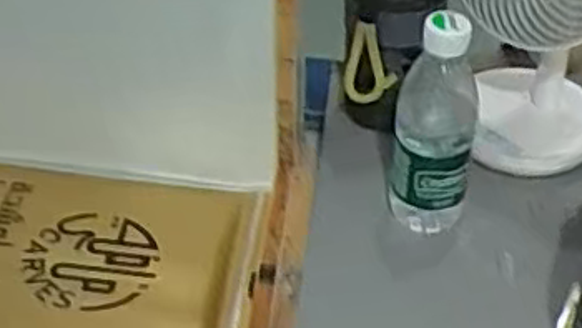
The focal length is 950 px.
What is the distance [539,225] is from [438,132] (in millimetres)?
149

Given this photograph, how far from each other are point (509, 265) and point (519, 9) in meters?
0.195

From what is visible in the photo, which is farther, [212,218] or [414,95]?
[212,218]

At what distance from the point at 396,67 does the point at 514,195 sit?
5.72 inches

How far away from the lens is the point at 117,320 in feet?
2.468

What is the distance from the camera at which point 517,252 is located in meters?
0.695

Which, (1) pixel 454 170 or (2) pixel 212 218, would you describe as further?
(2) pixel 212 218

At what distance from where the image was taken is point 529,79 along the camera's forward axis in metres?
0.828

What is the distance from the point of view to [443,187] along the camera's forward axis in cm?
70.5

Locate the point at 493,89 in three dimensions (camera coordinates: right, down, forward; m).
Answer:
(0.177, -0.066, 0.826)

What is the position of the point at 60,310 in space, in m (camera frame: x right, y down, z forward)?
(-0.182, 0.116, 0.756)

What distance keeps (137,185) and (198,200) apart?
6.2cm

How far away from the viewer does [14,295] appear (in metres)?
0.764

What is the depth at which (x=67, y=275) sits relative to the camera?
78.3cm

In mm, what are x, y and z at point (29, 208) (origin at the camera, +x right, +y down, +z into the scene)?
(-225, 39, 828)

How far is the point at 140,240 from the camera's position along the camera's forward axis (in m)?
0.816

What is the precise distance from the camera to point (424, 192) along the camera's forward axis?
0.708 metres

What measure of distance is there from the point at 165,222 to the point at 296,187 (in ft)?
0.404

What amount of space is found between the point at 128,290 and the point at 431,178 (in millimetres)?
266

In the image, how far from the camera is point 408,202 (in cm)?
71.9
